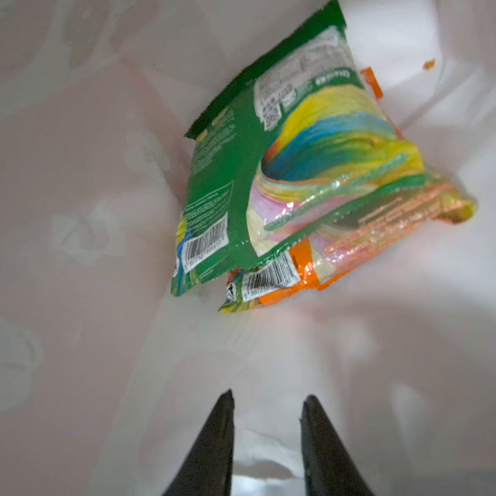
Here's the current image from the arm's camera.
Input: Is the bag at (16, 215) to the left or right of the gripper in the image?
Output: left
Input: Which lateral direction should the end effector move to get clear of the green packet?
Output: right
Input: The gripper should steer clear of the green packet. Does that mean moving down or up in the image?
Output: down
